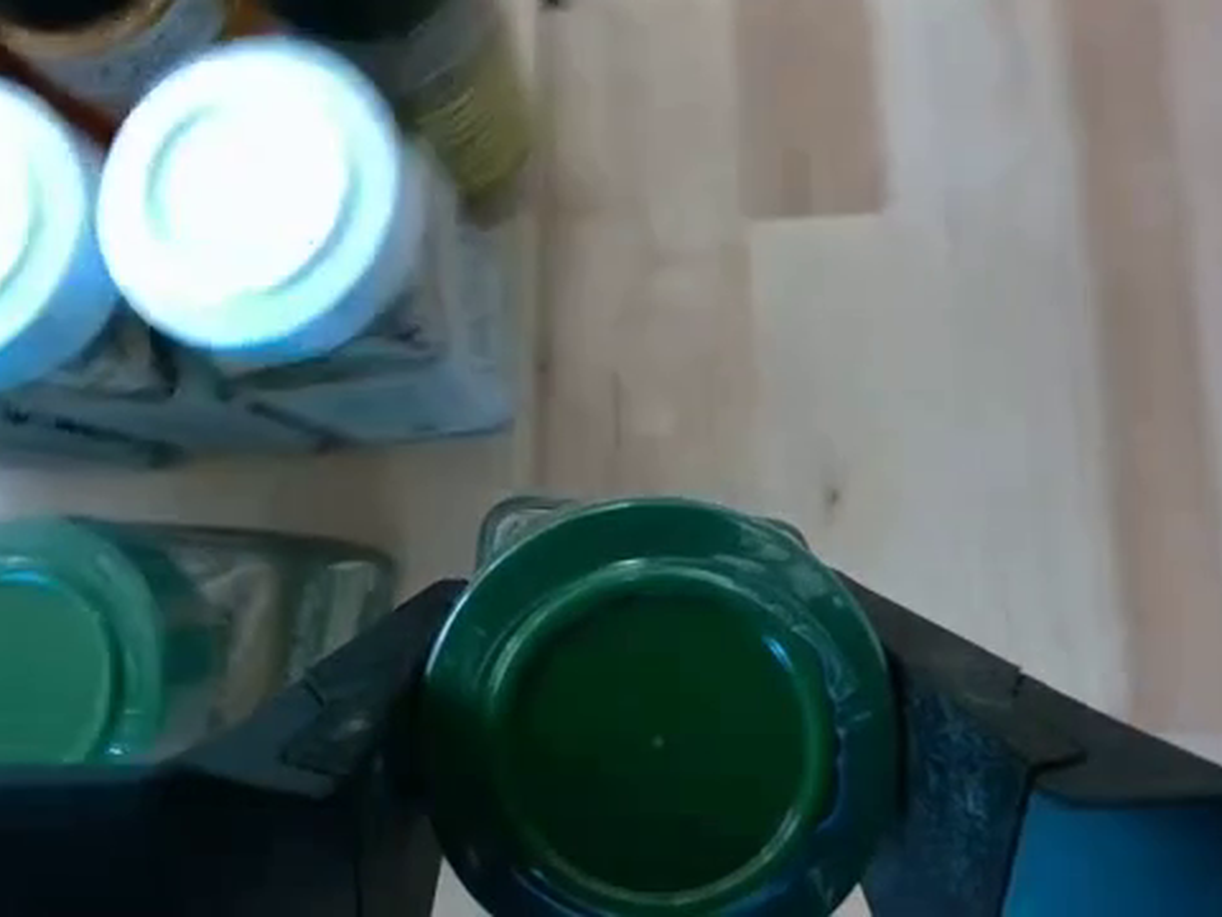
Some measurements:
[request] distance from the standing green-lidded jars at 6,673 to the white-lidded jars at 255,194?
[reply] 7.0 cm
[request] Could you estimate how far the standing green-lidded jars at 6,673 is from the camera?
[reply] 10.3 cm
[request] Can you tell whether the white-lidded jars at 255,194 is broader than 10 cm?
[reply] no
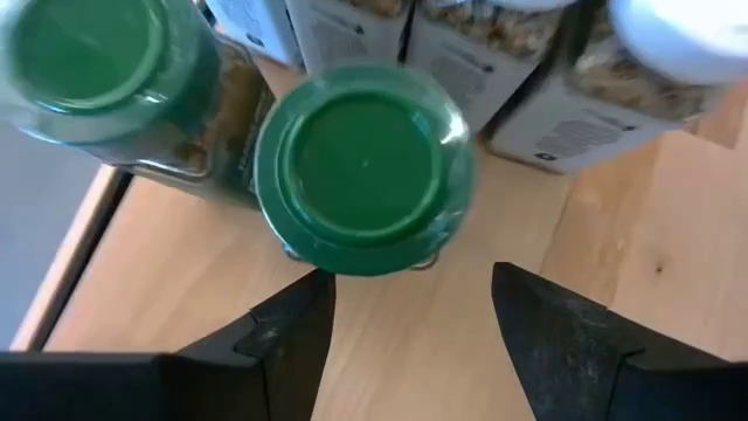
[request] Could you estimate how far the green-lidded jar is from the camera?
[reply] 7.5 cm
[request] Can you tell whether the green-lidded jar is broader than 10 cm?
[reply] no
